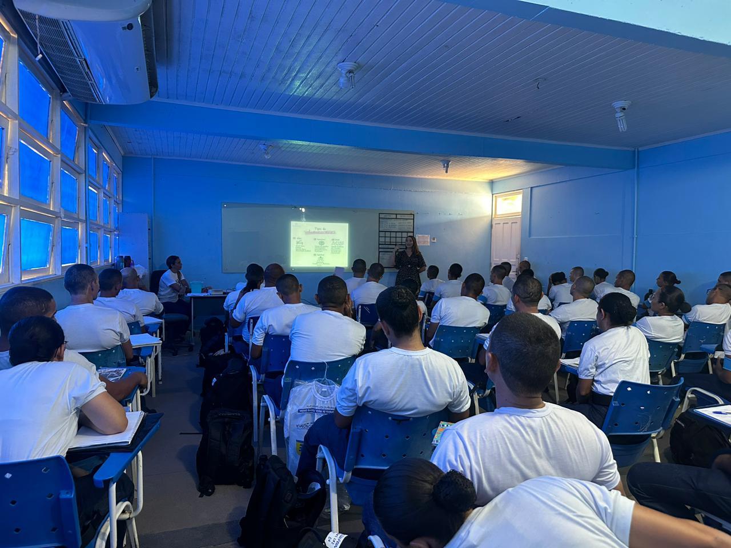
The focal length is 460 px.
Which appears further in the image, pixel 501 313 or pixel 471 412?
pixel 501 313

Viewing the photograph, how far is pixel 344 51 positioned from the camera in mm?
3643

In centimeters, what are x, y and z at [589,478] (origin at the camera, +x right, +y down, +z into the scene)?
(60, 55, 122)

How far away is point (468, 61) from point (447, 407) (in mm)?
3041

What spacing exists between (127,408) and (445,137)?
5040 millimetres

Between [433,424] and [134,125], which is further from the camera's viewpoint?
[134,125]

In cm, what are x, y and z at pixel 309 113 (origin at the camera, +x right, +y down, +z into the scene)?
(-65, -186, 528)

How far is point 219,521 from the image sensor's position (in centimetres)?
234

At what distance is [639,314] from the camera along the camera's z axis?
622cm

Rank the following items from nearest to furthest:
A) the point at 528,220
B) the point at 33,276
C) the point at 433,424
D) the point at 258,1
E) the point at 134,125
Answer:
the point at 433,424 → the point at 258,1 → the point at 33,276 → the point at 134,125 → the point at 528,220

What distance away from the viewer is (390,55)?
12.1ft

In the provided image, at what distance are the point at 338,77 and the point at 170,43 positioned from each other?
1.43 meters

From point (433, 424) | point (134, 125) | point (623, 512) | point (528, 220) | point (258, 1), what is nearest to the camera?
point (623, 512)

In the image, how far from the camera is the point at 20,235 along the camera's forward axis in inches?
126

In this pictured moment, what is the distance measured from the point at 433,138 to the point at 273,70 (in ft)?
8.46

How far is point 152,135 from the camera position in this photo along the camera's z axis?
6219 millimetres

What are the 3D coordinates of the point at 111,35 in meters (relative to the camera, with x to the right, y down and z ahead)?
(-1.45, -1.37, 2.61)

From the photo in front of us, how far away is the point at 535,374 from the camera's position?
1235 millimetres

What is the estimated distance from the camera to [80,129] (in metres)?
4.80

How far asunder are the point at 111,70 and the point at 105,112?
6.70 feet

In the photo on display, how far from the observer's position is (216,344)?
16.8ft

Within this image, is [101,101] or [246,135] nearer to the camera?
[101,101]

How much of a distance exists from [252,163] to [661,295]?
684 centimetres
